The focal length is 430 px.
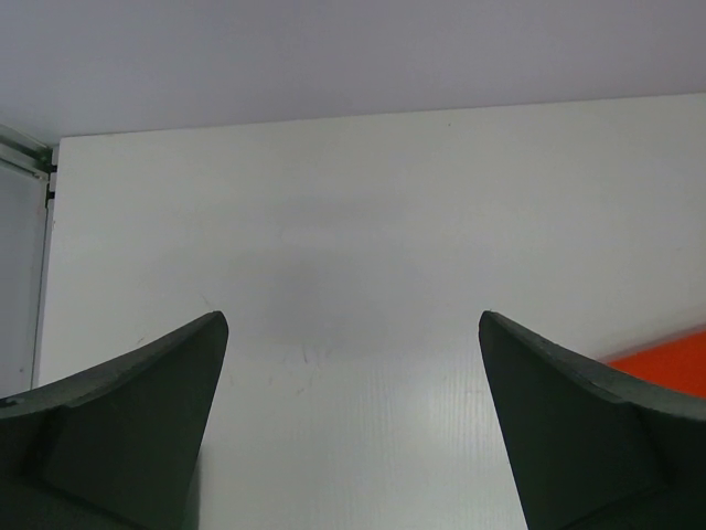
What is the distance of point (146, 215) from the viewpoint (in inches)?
16.70

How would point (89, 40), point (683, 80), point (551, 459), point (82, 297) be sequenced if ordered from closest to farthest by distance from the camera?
1. point (551, 459)
2. point (89, 40)
3. point (683, 80)
4. point (82, 297)

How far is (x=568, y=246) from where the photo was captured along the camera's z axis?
1.216 ft

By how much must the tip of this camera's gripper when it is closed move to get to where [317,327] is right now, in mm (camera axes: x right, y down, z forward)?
(-33, 32, 238)

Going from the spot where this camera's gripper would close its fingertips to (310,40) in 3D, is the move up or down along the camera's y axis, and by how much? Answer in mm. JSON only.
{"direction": "up", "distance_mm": 183}

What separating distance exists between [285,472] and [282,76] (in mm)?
333

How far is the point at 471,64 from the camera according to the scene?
1.108ft

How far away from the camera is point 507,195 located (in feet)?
1.26

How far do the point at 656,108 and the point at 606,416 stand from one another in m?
0.41

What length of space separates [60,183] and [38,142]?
6.0 cm

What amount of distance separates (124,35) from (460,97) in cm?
26.9

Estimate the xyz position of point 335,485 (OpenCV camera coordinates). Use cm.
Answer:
(-1.7, 18.1, 36.6)

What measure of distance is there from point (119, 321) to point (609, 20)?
1.549 feet

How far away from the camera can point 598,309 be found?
36.0 cm

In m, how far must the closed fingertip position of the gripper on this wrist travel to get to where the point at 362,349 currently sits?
0.24

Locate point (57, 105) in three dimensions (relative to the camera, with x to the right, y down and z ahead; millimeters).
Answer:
(-270, -151, 387)

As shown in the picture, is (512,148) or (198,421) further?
(512,148)

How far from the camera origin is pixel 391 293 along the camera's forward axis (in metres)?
0.38

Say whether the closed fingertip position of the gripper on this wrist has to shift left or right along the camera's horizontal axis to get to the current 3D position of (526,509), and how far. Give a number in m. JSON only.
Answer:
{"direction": "right", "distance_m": 0.046}

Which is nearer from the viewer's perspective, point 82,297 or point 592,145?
point 592,145

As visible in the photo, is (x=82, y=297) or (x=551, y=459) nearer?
(x=551, y=459)

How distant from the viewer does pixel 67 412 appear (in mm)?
69

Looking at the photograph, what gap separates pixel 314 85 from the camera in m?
0.36

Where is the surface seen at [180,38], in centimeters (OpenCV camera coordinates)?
(-12.5, -16.6, 30.4)

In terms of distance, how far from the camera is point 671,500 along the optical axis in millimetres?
62

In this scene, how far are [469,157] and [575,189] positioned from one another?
9.6 centimetres

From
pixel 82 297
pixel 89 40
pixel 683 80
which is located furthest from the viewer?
pixel 82 297
